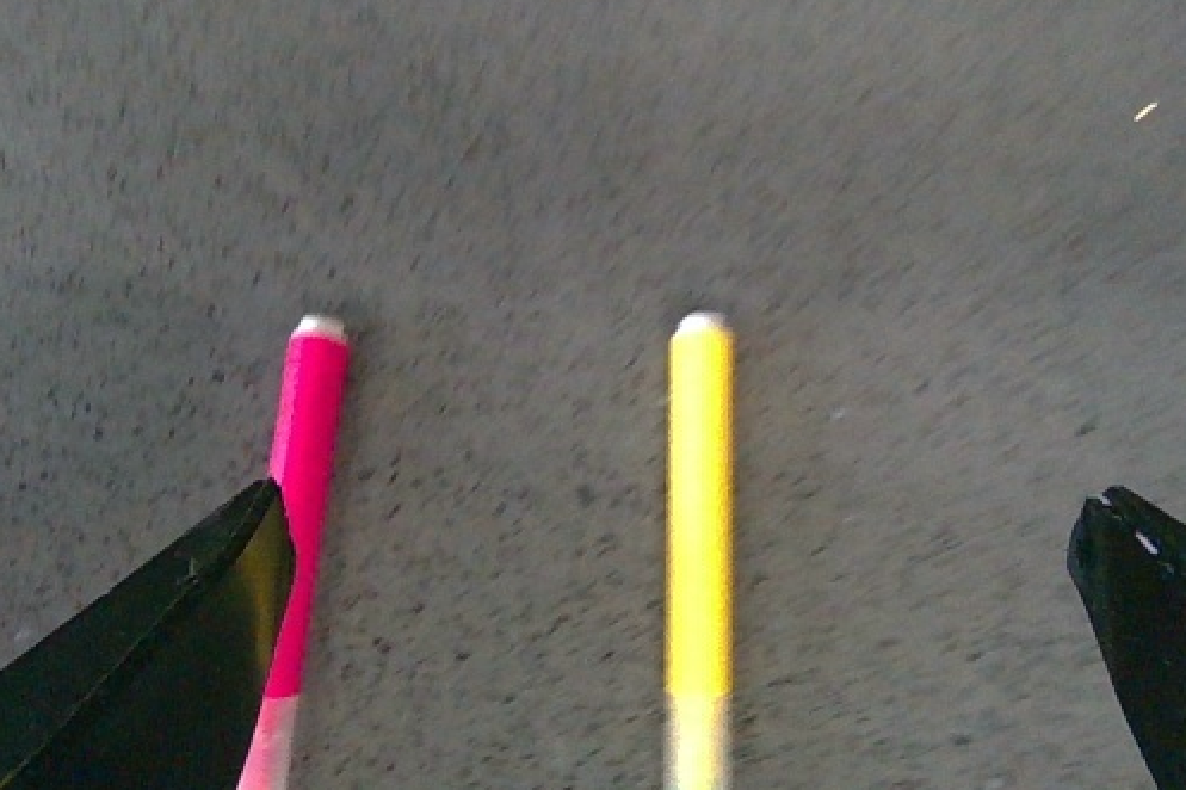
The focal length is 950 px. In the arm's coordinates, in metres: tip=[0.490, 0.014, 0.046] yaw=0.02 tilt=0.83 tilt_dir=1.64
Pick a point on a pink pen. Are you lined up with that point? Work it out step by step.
Pink pen: at (318, 347)
Spot straight below the gripper: (639, 565)
Offset right in the image ≈ -0.087 m
Offset up in the image ≈ 0.055 m
Image right, in the arm's axes = (cos(yaw), sin(yaw)) = (cos(0.02), sin(0.02)) = (1.000, 0.020)
Image up, in the arm's axes = (-sin(yaw), cos(yaw)) = (-0.020, 1.000)
Move = offset right * image right + offset up * image up = -0.087 * (1.000, 0.020) + 0.055 * (-0.020, 1.000) = (-0.088, 0.053) m
New position = tip + move = (0.490, 0.014) + (-0.088, 0.053) = (0.402, 0.067) m
Distance to move = sqrt((-0.088)^2 + 0.053^2) = 0.103 m
Lined up (within 0.02 m)? 0.103 >= 0.02, so no
